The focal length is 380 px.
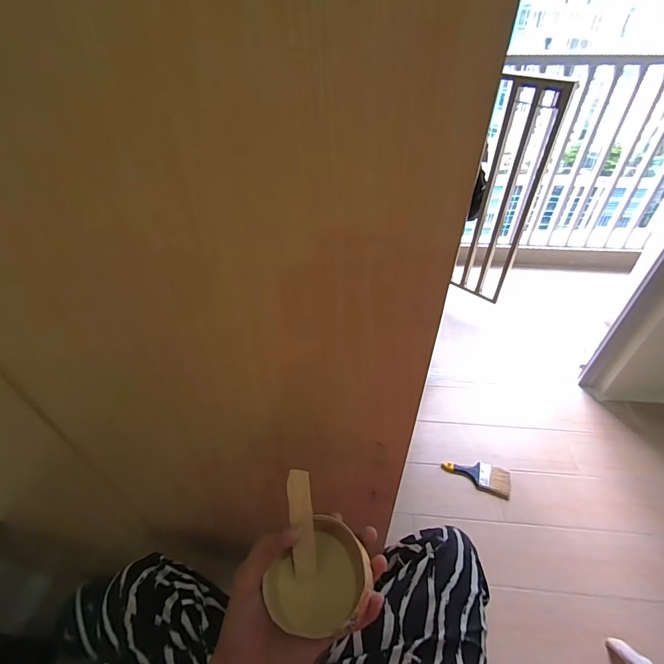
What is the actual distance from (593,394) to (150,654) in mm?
1735

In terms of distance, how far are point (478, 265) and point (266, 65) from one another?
4.869 ft

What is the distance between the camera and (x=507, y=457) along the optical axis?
1.434 meters

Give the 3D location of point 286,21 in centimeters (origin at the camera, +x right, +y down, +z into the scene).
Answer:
(-8.4, -57.3, 69.5)

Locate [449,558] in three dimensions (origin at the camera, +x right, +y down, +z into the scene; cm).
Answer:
(18.3, 35.2, 58.6)

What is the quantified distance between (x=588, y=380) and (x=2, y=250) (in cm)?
190.8

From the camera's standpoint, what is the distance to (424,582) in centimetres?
56.9

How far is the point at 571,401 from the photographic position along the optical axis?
1.641 m

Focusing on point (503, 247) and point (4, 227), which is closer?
point (4, 227)

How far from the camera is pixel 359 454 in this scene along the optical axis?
418mm

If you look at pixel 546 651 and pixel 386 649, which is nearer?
pixel 386 649

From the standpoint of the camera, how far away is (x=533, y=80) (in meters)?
1.389

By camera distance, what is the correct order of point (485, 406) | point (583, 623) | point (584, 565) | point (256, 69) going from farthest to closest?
point (485, 406) → point (584, 565) → point (583, 623) → point (256, 69)

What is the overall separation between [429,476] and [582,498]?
0.479 meters

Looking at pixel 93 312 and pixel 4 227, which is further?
pixel 93 312

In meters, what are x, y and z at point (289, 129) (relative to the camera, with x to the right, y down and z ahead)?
(-0.091, -0.430, 0.799)

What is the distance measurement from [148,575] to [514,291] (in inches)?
74.71

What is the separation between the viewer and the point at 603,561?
1.138 m

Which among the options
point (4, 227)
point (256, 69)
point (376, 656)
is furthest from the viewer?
point (256, 69)

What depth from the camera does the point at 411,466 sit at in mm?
1406

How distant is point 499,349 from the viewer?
1900 mm

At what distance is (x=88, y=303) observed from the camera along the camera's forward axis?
536 mm

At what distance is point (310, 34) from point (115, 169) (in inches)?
18.13
